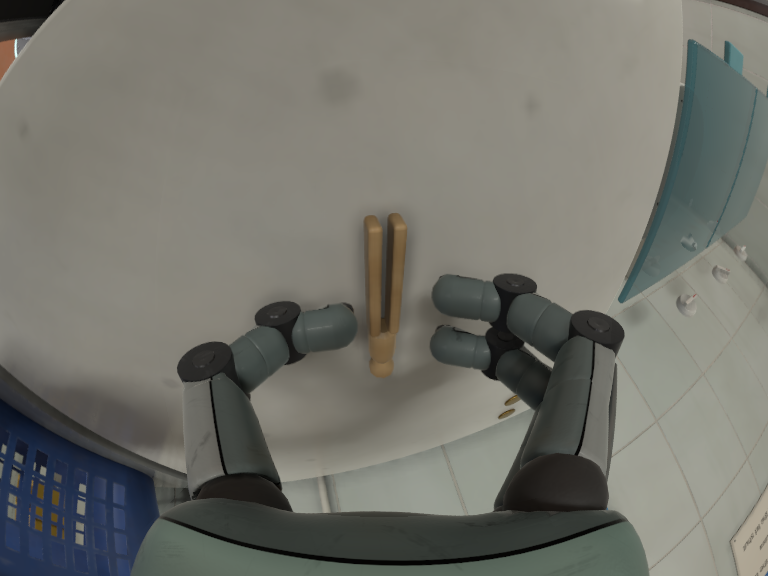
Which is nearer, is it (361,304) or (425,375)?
(361,304)

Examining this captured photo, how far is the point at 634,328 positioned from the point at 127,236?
78.2 centimetres

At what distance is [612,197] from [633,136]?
41mm

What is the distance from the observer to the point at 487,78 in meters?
0.081

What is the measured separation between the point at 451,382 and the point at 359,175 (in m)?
0.195

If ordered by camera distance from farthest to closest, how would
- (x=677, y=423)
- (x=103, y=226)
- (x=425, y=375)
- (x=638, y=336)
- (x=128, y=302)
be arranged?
(x=638, y=336) > (x=677, y=423) > (x=425, y=375) > (x=128, y=302) > (x=103, y=226)

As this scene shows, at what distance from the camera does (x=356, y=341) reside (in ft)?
0.537

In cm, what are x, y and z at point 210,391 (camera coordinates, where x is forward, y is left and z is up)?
(6.4, 4.6, -2.7)

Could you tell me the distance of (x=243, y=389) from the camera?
0.084 m

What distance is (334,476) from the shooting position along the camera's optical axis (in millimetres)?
433

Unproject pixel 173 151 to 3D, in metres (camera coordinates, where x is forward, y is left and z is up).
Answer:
(0.072, 0.071, 0.046)

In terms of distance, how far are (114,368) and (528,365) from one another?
0.776ft

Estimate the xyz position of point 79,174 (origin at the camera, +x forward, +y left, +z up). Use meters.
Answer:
(0.060, 0.115, 0.043)

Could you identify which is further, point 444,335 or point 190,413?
point 444,335

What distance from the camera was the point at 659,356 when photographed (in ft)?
1.364

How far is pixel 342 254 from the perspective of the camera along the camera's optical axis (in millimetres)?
121

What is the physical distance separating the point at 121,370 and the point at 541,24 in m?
0.290

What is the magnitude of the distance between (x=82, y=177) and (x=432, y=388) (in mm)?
265

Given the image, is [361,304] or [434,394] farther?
[434,394]

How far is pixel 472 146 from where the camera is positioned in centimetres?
9.9

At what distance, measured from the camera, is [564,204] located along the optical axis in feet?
0.424

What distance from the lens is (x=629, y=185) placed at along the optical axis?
0.424 feet

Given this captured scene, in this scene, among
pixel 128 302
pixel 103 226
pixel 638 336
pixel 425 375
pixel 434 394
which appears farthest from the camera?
pixel 638 336
